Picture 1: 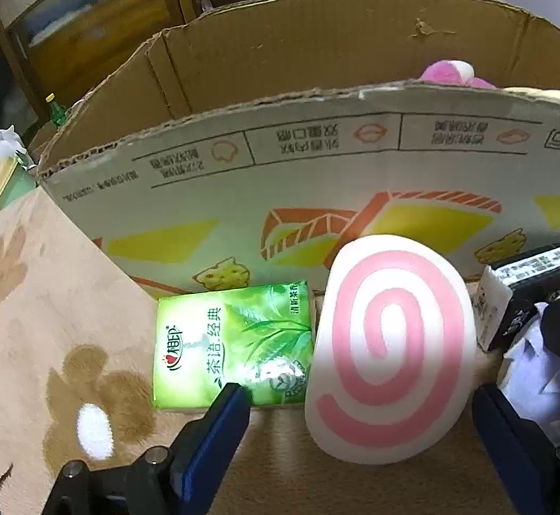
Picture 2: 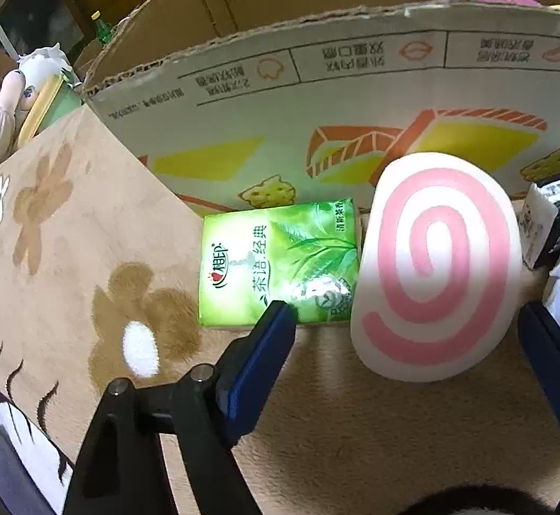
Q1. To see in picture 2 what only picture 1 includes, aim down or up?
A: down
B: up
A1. B

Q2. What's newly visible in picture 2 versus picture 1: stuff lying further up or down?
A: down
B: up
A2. A

